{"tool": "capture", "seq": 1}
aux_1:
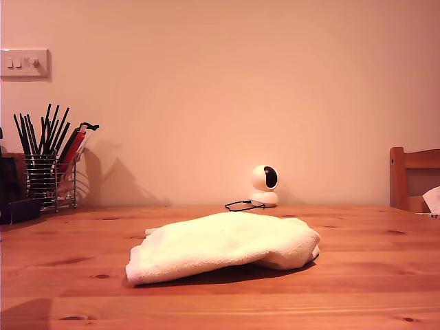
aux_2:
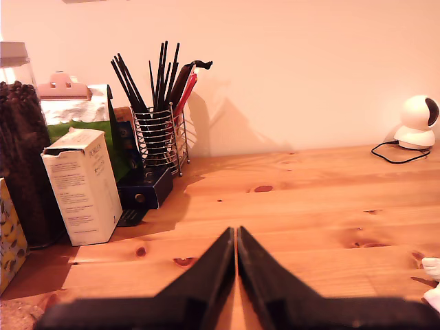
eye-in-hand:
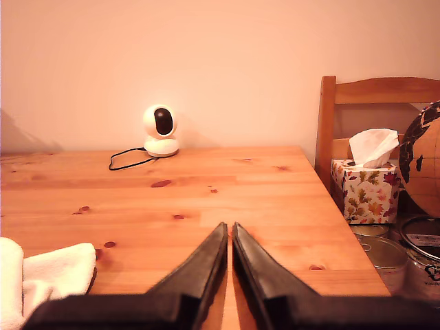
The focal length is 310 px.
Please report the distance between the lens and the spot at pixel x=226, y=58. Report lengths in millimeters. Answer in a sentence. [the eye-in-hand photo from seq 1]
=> The spot at pixel x=226, y=58 sits 735 millimeters from the camera.
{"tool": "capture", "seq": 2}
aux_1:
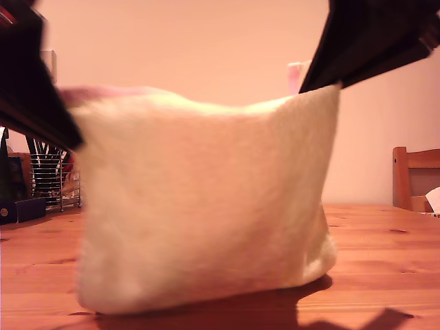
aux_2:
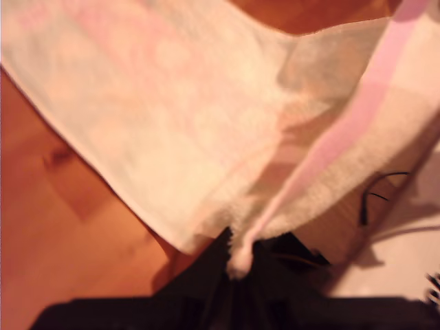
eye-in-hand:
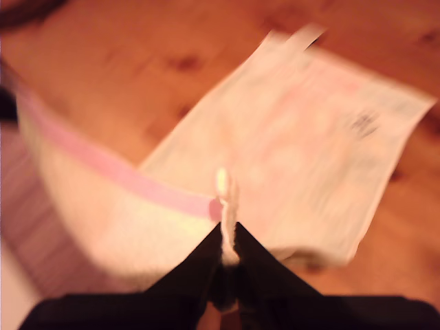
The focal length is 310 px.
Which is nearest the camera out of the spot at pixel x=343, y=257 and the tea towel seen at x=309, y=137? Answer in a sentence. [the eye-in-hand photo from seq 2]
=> When the spot at pixel x=343, y=257 and the tea towel seen at x=309, y=137 are compared by distance to the camera, the closer is the spot at pixel x=343, y=257.
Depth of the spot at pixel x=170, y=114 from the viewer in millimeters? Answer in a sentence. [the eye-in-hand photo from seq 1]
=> The spot at pixel x=170, y=114 has a depth from the camera of 730 millimeters.
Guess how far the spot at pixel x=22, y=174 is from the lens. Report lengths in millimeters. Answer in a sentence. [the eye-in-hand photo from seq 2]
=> The picture puts the spot at pixel x=22, y=174 at a depth of 373 millimeters.
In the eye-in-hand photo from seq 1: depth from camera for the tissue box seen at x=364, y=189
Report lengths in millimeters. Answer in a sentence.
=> From where the picture was taken, the tissue box seen at x=364, y=189 is about 659 millimeters away.
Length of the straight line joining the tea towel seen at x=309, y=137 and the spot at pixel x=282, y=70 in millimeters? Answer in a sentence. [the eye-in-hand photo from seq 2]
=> As the crow flies, the tea towel seen at x=309, y=137 to the spot at pixel x=282, y=70 is 109 millimeters.
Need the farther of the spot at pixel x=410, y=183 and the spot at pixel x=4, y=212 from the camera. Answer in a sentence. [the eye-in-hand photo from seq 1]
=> As for the spot at pixel x=410, y=183 and the spot at pixel x=4, y=212, the farther away is the spot at pixel x=410, y=183.
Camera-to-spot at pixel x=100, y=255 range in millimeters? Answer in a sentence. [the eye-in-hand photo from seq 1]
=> The camera sees the spot at pixel x=100, y=255 at a depth of 412 millimeters.
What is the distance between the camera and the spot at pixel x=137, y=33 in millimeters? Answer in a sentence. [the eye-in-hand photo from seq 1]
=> The spot at pixel x=137, y=33 has a depth from the camera of 721 millimeters.
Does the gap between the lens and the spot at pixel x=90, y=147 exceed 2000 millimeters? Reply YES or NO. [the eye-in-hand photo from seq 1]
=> NO
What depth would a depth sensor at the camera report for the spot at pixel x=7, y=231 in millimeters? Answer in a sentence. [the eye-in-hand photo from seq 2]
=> The depth of the spot at pixel x=7, y=231 is 341 millimeters.
